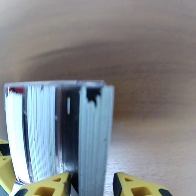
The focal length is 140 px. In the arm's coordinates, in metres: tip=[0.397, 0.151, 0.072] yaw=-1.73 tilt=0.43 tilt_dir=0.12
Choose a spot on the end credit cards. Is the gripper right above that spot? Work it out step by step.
End credit cards: pixel (95, 135)
Going straight down, the gripper lands at: (100, 174)
Gap right in the picture ≈ -0.002 m
Gap up in the picture ≈ 0.033 m
Picture right, in the arm's axes = (cos(yaw), sin(yaw)) = (cos(-1.73), sin(-1.73)) = (-0.159, -0.987)
Picture up, in the arm's axes = (-sin(yaw), cos(yaw)) = (0.987, -0.159)
Move = gap right × picture right + gap up × picture up = -0.002 × (-0.159, -0.987) + 0.033 × (0.987, -0.159) = (0.033, -0.003) m
New position = tip + move = (0.397, 0.151) + (0.033, -0.003) = (0.430, 0.148) m
Length of the move = √(0.033² + (-0.003)²) = 0.033 m
Lined up (within 0.02 m)? 0.033 ≥ 0.02, so no
